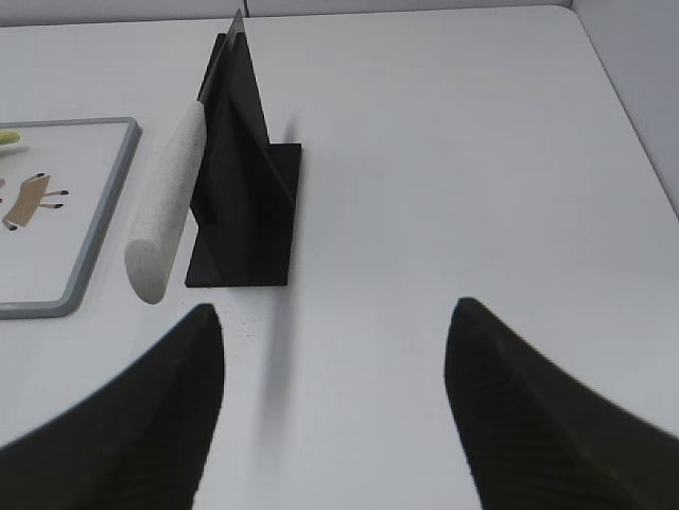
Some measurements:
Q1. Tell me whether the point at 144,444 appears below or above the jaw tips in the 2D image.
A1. below

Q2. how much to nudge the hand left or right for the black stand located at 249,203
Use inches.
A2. left by 2.5 inches

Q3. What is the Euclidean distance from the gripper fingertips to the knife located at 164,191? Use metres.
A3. 0.167 metres

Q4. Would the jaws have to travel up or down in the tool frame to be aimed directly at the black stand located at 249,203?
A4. down

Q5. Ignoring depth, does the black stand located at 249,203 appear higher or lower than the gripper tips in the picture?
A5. higher

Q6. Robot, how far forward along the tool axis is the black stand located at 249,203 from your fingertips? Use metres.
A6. 0.280 metres

